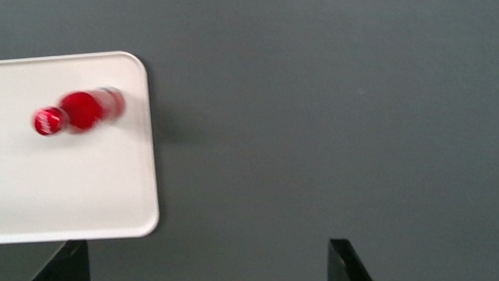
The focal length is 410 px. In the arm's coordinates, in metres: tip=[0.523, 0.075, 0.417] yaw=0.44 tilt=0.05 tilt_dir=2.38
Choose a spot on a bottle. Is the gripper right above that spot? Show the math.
Bottle: pixel (80, 111)
Where the gripper would land: (230, 120)
Offset right in the image ≈ -0.163 m
Offset up in the image ≈ 0.029 m
Image right, in the arm's axes = (cos(yaw), sin(yaw)) = (cos(0.44), sin(0.44)) = (0.905, 0.426)
Image up, in the arm's axes = (-sin(yaw), cos(yaw)) = (-0.426, 0.905)
Move = offset right × image right + offset up × image up = -0.163 × (0.905, 0.426) + 0.029 × (-0.426, 0.905) = (-0.160, -0.043) m
Target = tip + move = (0.523, 0.075) + (-0.160, -0.043) = (0.363, 0.032) m
Length of the move = √((-0.160)² + (-0.043)²) = 0.166 m
Lined up (within 0.02 m)? 0.166 ≥ 0.02, so no
